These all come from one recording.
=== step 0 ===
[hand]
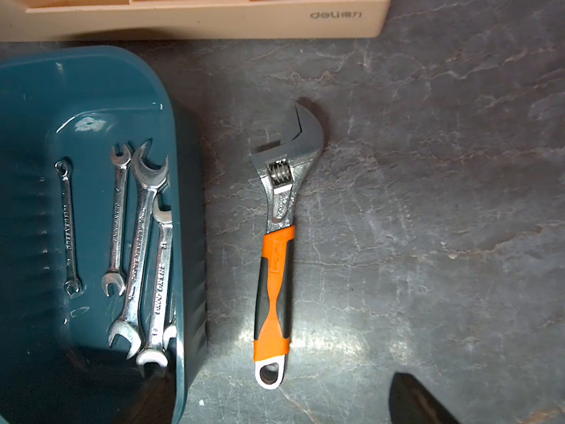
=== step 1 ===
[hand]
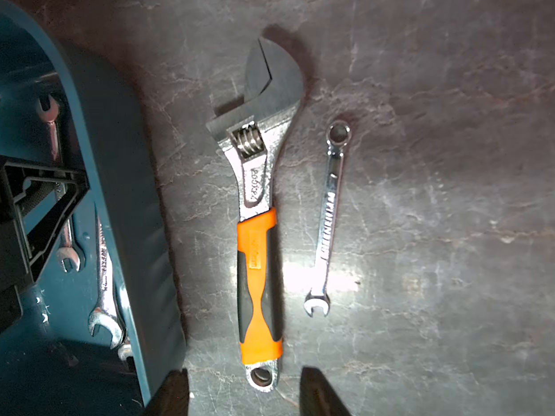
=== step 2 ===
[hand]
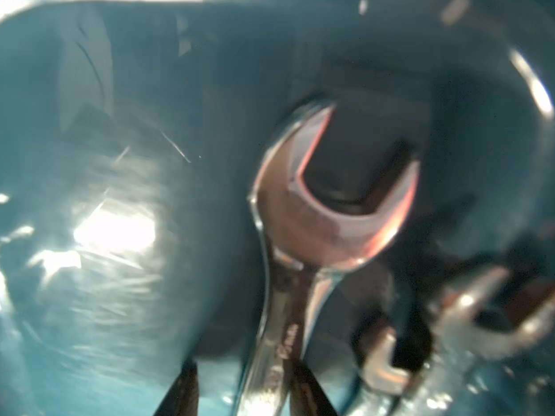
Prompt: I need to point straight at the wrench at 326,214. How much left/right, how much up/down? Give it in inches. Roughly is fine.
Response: right: 1, up: 2

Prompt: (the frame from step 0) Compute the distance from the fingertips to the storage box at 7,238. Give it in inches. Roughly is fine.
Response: 10

